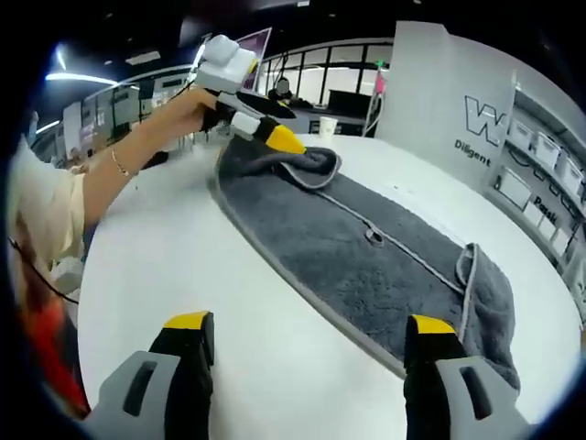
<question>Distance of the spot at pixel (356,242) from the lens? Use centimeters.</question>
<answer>22.9</answer>
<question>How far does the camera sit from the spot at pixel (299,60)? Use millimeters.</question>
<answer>3677</answer>
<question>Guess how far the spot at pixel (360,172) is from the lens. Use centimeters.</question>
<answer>43.8</answer>
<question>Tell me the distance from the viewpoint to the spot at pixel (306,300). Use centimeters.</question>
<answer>16.8</answer>
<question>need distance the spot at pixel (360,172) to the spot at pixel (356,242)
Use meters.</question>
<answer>0.267</answer>
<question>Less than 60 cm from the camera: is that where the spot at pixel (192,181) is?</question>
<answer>Yep</answer>
